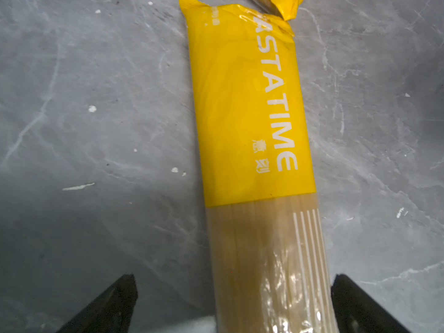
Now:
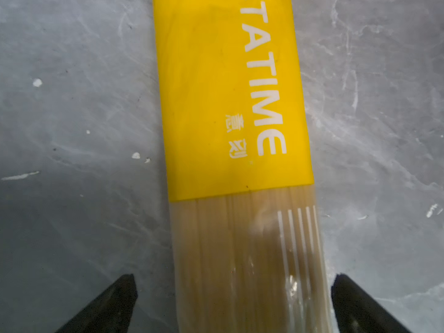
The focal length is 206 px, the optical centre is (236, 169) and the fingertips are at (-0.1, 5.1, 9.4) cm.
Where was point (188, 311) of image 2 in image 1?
[226, 293]
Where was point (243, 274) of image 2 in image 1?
[268, 263]
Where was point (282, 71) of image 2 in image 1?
[293, 107]
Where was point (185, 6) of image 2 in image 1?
[219, 57]
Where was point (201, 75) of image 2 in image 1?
[233, 109]
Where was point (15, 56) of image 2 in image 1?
[73, 86]
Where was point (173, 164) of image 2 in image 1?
[212, 177]
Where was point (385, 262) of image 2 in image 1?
[368, 253]
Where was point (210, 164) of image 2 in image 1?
[242, 177]
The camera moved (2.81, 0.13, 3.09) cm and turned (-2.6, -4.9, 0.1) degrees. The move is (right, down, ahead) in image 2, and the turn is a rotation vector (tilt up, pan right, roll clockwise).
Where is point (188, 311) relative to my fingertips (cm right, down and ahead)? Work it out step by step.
Same point in image 1: (226, 293)
Lens distortion: small
Corrected for the turn = (226, 293) rotated by (2.6, 4.9, -0.1) degrees = (244, 281)
Parallax in x = 244 − 188 = 56 px
Pixels from centre = 244 − 236 = 8 px
Depth = (focal length × move right − pixels from centre × move ahead) / parallax = (206 × 2.81 − 8 × 3.09) / 56 = (578.86 − 24.72) / 56 = 554.14 / 56 = 9.9 cm
Right of the camera ≈ -2.3 cm
Down from the camera ≈ 6.4 cm
From the fingertips = (right, down, depth) − fingertips = (-2.3, 6.4, 9.9) − (-0.1, 5.1, 9.4) = (-2.2, 1.3, 0.5) cm
Between the fingers? maybe
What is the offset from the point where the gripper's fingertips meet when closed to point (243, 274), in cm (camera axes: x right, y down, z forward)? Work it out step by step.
Same point in image 1: (268, 263)
Lens distortion: small
Corrected for the turn = (268, 263) rotated by (2.6, 4.9, -0.1) degrees = (286, 253)
Parallax in x = 286 − 243 = 43 px
Pixels from centre = 286 − 236 = 50 px
Depth = (focal length × move right − pixels from centre × move ahead) / parallax = (206 × 2.81 − 50 × 3.09) / 43 = (578.86 − 154.5) / 43 = 424.36 / 43 = 9.9 cm
Right of the camera ≈ 0.4 cm
Down from the camera ≈ 4.7 cm
From the fingertips = (right, down, depth) − fingertips = (0.4, 4.7, 9.9) − (-0.1, 5.1, 9.4) = (0.5, -0.4, 0.5) cm
Between the fingers? maybe
